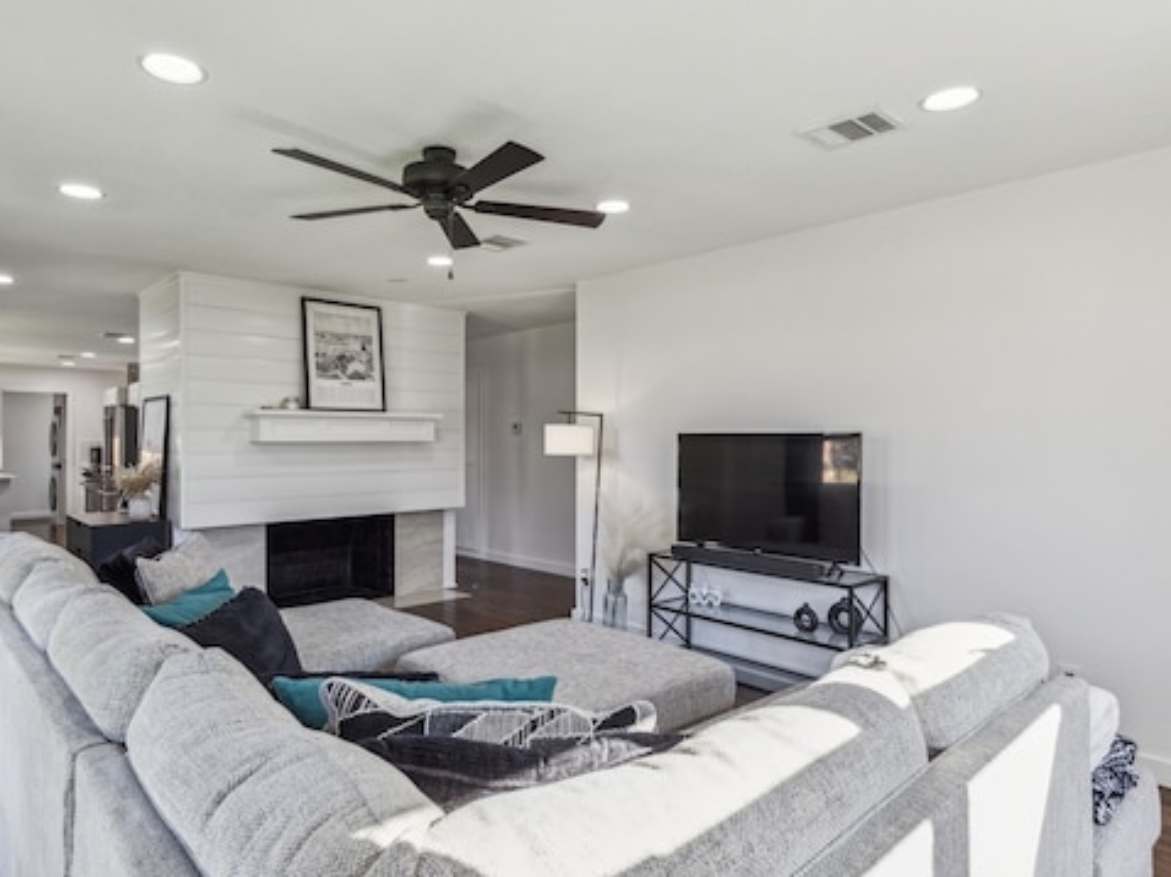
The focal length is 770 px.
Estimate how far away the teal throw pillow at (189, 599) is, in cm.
246.1
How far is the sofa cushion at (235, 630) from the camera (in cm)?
215.4
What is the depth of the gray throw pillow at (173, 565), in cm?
270.7
